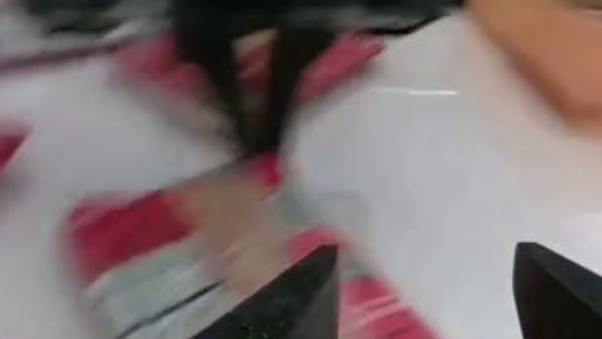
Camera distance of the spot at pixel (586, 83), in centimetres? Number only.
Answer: 35
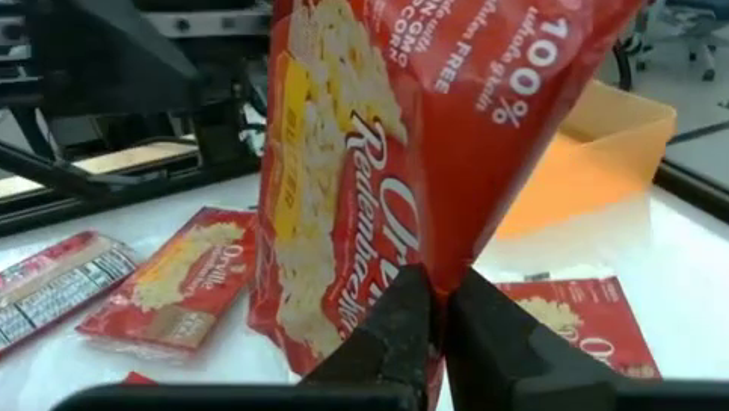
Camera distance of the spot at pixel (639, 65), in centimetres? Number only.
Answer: 305
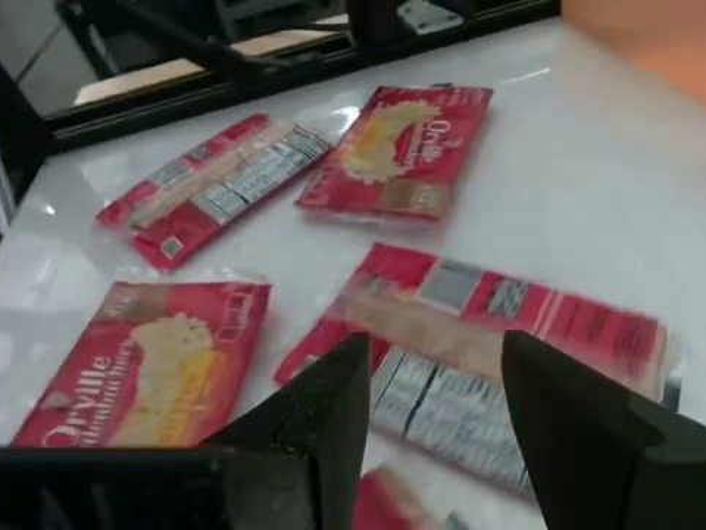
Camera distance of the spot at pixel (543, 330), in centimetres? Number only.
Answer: 22
